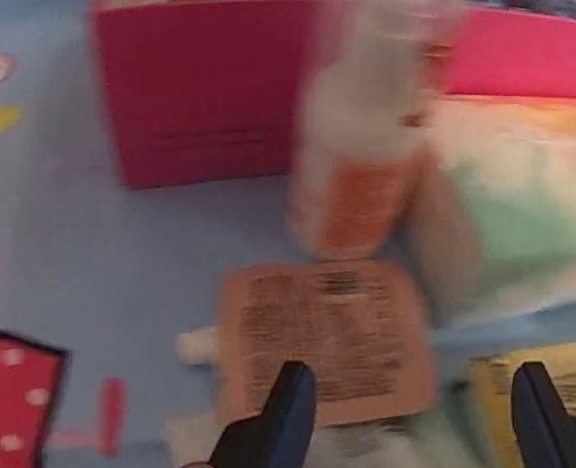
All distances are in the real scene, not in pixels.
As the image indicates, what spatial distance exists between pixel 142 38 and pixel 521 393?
0.512ft

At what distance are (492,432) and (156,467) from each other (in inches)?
4.38

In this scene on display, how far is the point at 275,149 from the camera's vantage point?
0.739 feet

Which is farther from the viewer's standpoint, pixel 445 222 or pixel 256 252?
pixel 256 252

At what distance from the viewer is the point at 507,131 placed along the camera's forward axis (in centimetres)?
18.5

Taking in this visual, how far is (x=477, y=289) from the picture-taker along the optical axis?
0.16 m

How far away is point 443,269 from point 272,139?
90 mm

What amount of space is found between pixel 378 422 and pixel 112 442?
9.1 centimetres

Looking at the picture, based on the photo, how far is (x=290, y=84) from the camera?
19.3 centimetres

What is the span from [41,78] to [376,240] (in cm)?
22.0

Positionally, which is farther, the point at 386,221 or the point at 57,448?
the point at 386,221

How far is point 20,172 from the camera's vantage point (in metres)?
0.23

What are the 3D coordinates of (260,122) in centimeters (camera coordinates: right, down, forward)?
(-1.2, -4.5, 20.9)

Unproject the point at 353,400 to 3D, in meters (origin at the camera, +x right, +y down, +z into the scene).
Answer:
(0.020, 0.053, 0.160)

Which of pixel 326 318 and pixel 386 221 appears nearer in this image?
pixel 326 318

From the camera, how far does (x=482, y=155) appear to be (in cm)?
17.5

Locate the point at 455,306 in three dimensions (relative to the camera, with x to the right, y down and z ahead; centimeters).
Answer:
(5.9, 2.6, 17.6)

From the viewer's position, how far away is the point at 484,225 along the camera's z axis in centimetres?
15.9

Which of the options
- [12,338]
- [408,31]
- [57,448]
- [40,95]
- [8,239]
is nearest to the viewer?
[408,31]

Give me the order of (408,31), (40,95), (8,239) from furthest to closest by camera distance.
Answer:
(40,95), (8,239), (408,31)

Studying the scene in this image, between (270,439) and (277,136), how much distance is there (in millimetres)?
152

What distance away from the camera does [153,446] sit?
16.1 centimetres

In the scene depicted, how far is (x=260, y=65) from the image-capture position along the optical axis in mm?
183
